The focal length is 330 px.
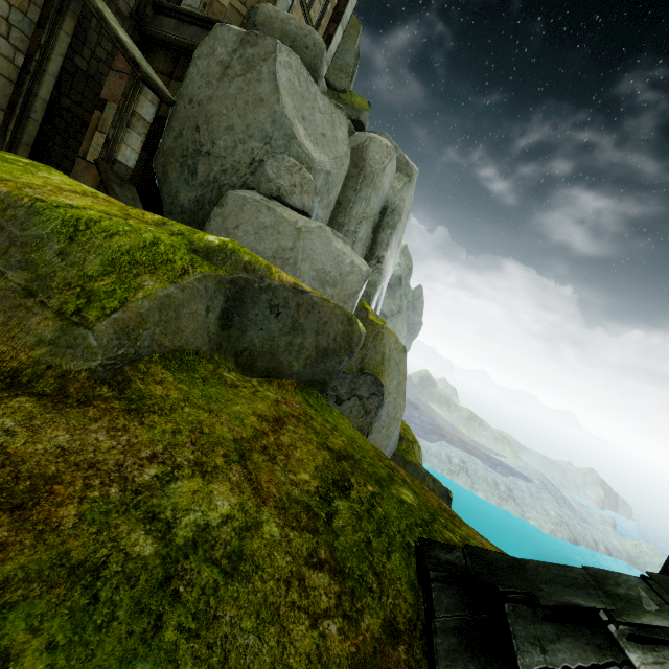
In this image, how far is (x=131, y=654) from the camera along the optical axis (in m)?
1.09

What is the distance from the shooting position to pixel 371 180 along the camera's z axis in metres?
13.2

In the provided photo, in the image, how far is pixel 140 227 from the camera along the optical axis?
9.67 feet

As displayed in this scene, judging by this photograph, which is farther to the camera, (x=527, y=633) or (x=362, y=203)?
(x=362, y=203)

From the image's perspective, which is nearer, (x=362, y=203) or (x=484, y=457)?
(x=362, y=203)

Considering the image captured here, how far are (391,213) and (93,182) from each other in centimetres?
1184

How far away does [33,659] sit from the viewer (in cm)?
98

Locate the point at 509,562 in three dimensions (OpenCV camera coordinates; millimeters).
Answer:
(991, 1293, 1894)

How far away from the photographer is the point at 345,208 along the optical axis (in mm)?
13273

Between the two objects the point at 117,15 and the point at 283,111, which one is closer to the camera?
the point at 283,111

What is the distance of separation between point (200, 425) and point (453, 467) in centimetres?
5635

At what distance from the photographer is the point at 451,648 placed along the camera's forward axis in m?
1.57

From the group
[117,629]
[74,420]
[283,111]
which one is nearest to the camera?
[117,629]

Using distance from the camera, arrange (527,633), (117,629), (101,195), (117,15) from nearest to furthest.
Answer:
(117,629) → (527,633) → (101,195) → (117,15)

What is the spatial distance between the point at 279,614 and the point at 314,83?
12.8m

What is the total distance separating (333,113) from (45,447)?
40.9ft

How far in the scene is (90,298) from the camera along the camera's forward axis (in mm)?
2219

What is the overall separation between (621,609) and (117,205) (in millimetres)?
4868

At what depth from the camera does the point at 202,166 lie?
30.0 ft

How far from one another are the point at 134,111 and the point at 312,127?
486 centimetres

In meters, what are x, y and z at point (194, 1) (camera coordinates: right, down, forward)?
(-4.26, -10.16, 10.21)

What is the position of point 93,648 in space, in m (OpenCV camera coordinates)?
(-0.76, 0.99, 1.06)

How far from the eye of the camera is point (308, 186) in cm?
889
